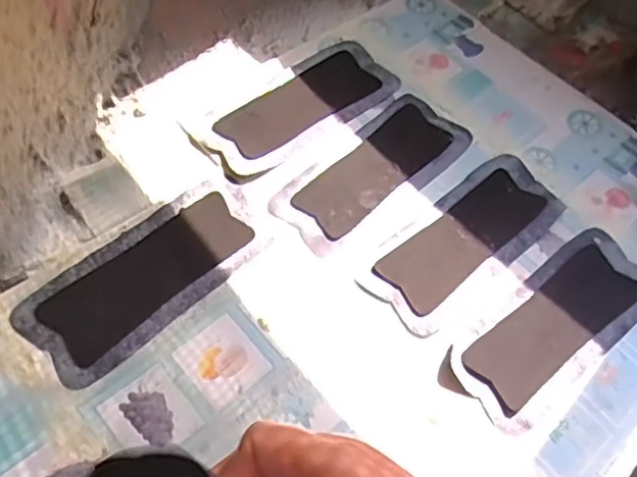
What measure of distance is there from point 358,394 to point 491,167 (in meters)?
0.278

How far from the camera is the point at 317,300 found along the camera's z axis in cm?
57.3

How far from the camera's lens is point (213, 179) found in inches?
24.55

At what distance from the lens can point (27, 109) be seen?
543mm

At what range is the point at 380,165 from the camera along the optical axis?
639mm

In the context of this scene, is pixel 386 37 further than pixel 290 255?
Yes

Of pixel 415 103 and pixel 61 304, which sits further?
pixel 415 103

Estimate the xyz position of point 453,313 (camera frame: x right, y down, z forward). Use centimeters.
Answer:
(12.2, 6.8, 56.6)

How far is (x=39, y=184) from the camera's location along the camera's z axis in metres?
0.569

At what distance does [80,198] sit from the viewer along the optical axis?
60.3 centimetres

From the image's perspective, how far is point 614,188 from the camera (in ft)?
2.095

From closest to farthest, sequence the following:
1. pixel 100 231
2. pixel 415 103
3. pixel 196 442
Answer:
pixel 196 442, pixel 100 231, pixel 415 103

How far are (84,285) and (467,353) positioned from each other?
33.8 cm

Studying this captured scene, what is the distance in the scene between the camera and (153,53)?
2.339 feet

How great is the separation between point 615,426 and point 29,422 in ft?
1.567

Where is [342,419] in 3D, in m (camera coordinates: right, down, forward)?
(0.020, 0.149, 0.520)

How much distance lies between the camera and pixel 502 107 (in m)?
0.687

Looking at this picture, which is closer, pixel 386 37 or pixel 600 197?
pixel 600 197

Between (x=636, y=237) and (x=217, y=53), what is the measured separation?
0.486m

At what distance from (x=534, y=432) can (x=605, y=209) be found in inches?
9.78

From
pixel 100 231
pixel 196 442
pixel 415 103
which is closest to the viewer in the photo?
pixel 196 442

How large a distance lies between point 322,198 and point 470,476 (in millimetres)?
285

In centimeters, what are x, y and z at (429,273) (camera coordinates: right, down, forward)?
(10.3, 3.3, 58.4)
